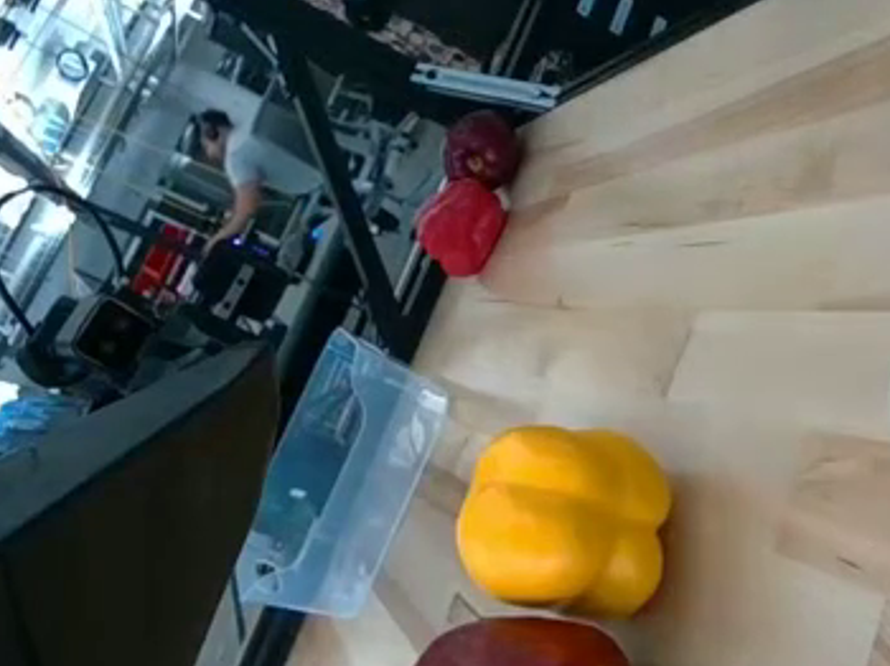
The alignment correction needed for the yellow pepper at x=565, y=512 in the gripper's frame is 0.3 inches to the right and 5.6 inches down.
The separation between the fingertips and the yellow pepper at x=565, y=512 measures 8.2 inches.
